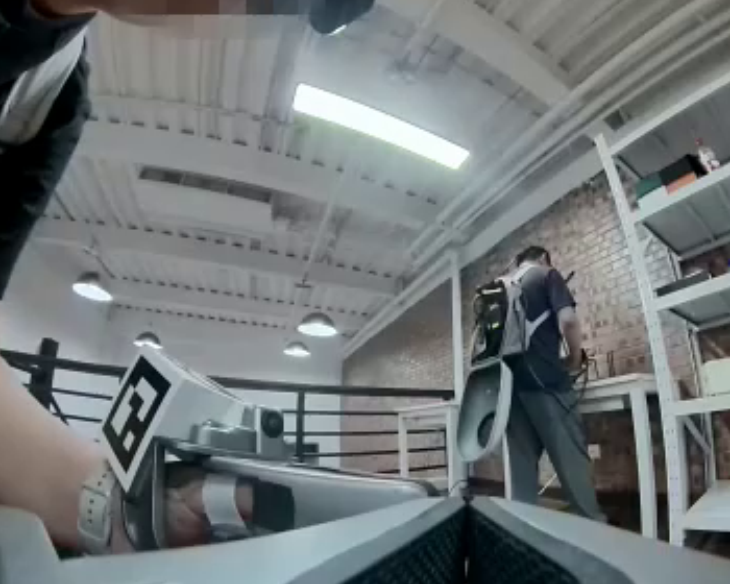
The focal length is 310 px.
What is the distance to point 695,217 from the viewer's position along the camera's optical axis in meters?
0.877

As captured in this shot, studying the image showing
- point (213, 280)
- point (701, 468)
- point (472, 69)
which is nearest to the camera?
point (701, 468)

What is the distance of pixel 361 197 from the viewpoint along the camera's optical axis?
2992 mm

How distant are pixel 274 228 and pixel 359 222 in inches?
34.71

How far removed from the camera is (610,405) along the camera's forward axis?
0.987 m

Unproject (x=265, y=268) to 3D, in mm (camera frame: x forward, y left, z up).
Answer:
(4213, 1252, 314)

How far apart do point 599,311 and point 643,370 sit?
0.484 m

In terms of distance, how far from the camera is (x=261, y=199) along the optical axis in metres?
3.221

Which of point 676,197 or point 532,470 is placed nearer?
point 676,197

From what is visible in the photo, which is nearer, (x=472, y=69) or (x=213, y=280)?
(x=472, y=69)

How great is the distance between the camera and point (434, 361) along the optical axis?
3.450 meters

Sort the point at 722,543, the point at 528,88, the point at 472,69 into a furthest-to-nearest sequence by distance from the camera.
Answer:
the point at 472,69
the point at 528,88
the point at 722,543

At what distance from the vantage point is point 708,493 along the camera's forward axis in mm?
569

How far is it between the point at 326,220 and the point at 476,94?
5.416 ft

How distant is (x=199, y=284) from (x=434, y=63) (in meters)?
4.877

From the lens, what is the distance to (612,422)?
1.299 metres

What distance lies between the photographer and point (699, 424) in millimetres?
793

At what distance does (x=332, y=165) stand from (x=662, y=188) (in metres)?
2.588

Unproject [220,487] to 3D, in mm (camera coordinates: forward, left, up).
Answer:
(133, 73, -85)

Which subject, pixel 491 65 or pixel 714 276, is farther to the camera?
pixel 491 65

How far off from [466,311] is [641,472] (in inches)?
91.49

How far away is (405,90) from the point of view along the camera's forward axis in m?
2.141

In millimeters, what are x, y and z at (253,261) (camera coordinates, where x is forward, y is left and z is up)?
(4199, 1408, 394)
